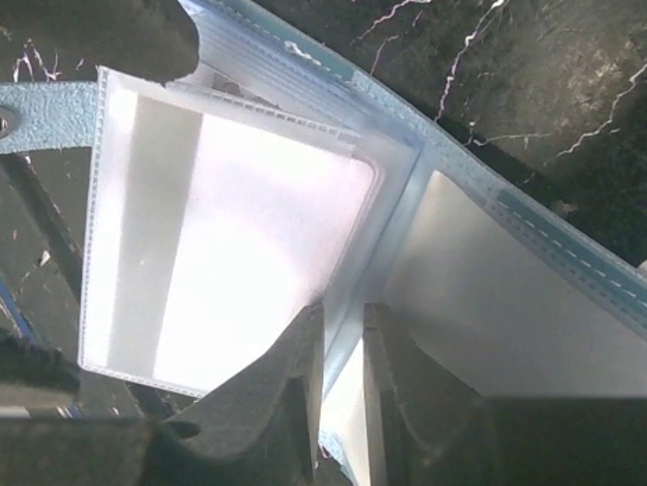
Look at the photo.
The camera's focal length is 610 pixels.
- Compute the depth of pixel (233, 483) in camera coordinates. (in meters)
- Depth: 0.048 meters.
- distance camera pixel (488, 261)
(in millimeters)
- I'd say 127 millimeters.
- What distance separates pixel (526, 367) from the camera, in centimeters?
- 12.9 centimeters.
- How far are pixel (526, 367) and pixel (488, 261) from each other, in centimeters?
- 2.5 centimeters or so.
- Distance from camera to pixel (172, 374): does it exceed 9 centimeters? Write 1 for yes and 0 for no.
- 1
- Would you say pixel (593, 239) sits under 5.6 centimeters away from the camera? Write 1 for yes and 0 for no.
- 0
